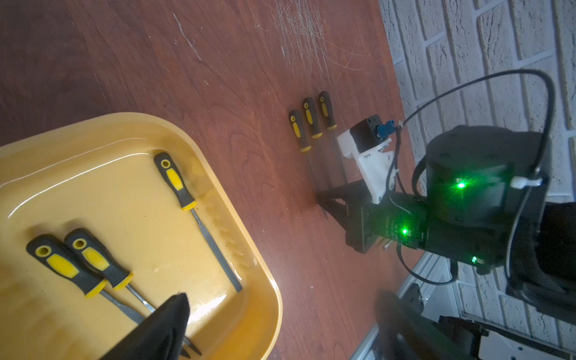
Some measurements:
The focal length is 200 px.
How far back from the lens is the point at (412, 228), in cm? Roughly 23 cm.
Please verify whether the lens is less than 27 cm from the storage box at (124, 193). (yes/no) Yes.
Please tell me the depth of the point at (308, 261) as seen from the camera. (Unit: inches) Roughly 13 in.
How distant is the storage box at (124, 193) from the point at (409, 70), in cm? Roughly 66 cm.
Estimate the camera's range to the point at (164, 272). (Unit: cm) Roughly 21 cm.
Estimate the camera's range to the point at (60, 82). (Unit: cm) Roughly 18 cm.
